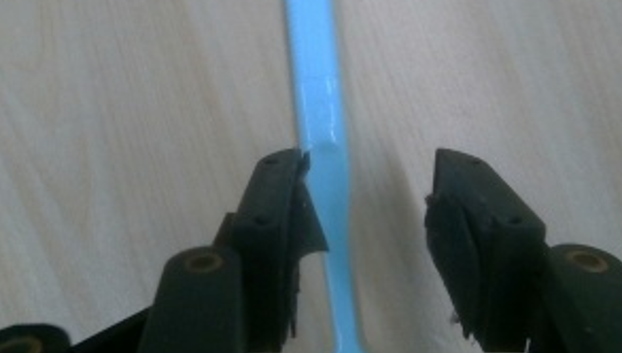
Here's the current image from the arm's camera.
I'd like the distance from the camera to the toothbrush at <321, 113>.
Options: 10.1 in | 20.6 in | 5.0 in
5.0 in

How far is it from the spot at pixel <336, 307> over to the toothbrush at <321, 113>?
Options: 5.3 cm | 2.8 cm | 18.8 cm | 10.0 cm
5.3 cm

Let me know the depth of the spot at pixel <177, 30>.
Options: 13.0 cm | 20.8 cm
13.0 cm

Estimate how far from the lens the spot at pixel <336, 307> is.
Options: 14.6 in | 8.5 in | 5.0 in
5.0 in

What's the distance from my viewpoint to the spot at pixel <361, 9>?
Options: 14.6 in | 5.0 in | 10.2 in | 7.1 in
5.0 in

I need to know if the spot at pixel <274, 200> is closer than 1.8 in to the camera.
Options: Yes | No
No

